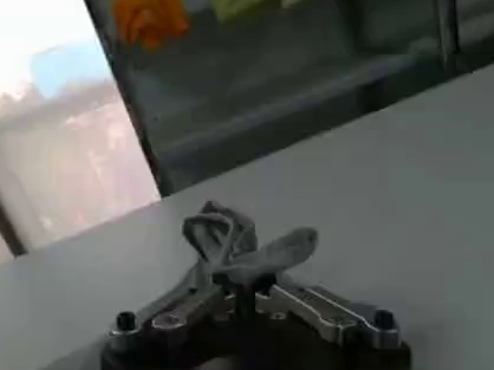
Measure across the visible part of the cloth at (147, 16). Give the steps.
True size ≈ 17.9 cm
Opposite edges: (117, 25), (182, 7)
Apparent size = sqrt((182 - 117)^2 + (25 - 7)^2) = 67 px
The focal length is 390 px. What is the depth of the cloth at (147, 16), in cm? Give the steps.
Distance = focal length * true size / apparent size = 390 * 17.9 / 67 = 104.2 cm
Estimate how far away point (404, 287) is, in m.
0.29
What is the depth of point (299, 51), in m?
1.55
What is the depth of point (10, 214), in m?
1.70
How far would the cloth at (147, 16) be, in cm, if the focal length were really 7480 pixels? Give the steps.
Distance = focal length * true size / apparent size = 7480 * 17.9 / 67 = 1998.4 cm
